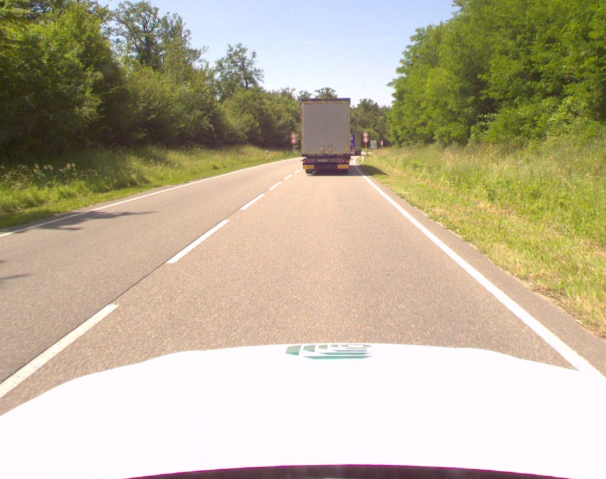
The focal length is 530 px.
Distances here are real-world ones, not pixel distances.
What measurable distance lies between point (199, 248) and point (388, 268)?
118 inches

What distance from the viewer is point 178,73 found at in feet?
151

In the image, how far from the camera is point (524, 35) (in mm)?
22180

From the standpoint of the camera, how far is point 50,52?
72.9 feet

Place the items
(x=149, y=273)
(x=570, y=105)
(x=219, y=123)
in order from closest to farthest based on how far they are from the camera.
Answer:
(x=149, y=273), (x=570, y=105), (x=219, y=123)

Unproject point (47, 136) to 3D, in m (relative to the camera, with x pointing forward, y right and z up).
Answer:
(24.06, -11.62, 4.70)

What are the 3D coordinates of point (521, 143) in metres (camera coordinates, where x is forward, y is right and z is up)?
(22.44, 9.56, 4.15)

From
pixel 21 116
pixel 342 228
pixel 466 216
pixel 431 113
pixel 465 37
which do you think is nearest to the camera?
pixel 342 228

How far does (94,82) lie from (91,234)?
19.5m

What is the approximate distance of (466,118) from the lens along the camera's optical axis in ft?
96.2

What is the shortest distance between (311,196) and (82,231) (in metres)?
7.29

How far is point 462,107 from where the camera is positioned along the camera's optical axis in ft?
96.3

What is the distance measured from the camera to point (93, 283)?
628 cm

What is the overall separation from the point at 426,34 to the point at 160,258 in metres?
52.1

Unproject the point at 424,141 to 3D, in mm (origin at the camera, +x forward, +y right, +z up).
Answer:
(45349, 10632, 8483)

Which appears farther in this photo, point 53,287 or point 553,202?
point 553,202

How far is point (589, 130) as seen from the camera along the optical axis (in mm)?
16375

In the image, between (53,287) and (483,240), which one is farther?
(483,240)

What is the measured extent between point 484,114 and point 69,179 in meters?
21.6

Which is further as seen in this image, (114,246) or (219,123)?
(219,123)

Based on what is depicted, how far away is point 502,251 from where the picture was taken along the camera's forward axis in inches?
283

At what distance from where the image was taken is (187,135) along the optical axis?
4823 centimetres

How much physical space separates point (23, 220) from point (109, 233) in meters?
3.42
